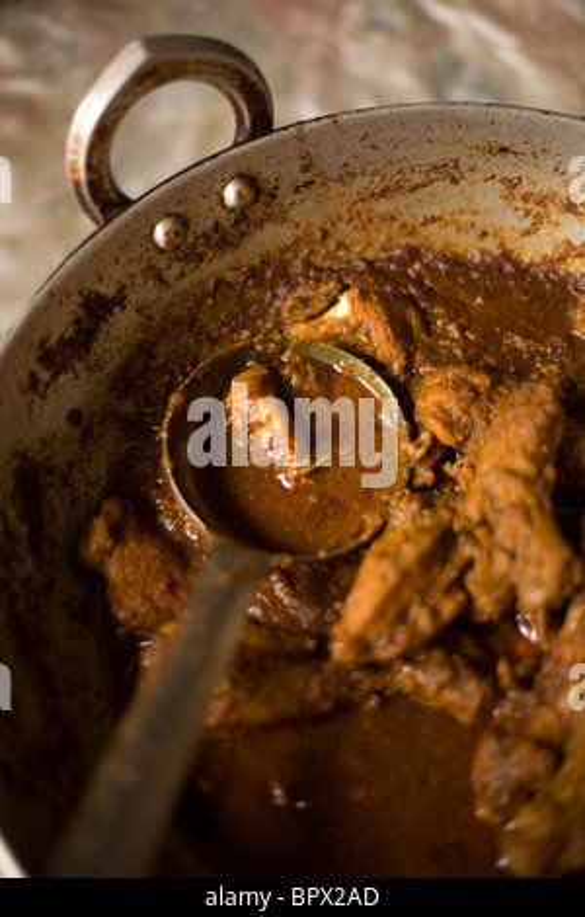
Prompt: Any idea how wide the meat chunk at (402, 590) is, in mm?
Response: 43 millimeters or so.

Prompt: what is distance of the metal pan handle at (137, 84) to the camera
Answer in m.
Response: Its depth is about 0.489 meters.

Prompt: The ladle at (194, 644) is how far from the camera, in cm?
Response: Looks like 45.3 centimeters.

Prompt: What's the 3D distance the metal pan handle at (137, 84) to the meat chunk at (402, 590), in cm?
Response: My estimate is 22.9 centimeters.

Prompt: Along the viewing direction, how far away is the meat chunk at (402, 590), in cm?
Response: 50.6 centimeters.

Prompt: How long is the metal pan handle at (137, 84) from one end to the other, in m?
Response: It comes to about 0.083 meters.

